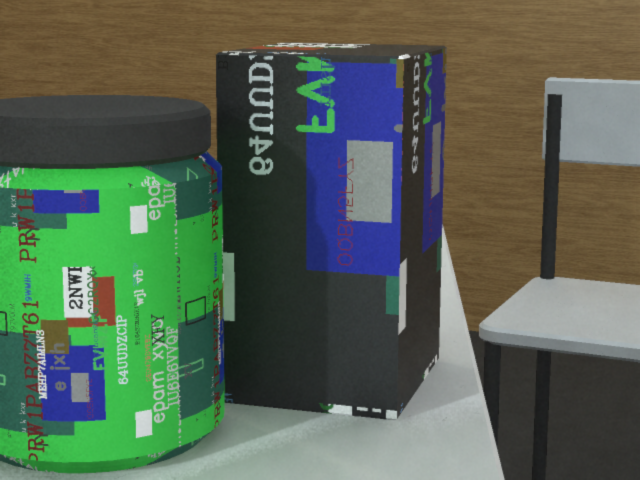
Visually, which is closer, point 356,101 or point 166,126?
point 166,126

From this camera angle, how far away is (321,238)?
16.75 inches

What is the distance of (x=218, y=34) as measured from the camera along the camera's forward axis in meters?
3.932

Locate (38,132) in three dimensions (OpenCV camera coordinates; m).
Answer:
(-0.081, -0.031, 0.361)

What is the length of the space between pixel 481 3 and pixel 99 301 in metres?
3.324

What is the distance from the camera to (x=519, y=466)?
2720mm

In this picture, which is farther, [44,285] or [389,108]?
[389,108]

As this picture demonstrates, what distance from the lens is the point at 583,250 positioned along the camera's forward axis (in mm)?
3589

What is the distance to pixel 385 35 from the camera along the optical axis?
12.173 feet

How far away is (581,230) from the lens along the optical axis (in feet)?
11.749

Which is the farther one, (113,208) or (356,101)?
(356,101)

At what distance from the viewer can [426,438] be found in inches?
16.33

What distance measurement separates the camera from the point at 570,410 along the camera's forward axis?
307.6cm

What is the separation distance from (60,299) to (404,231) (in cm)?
12.0

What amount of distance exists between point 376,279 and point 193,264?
0.070 metres

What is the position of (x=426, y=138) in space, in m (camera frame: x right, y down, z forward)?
(0.038, -0.036, 0.449)

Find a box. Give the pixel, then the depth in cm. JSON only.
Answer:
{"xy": [331, 223], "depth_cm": 42.3}

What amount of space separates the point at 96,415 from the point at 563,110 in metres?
2.107
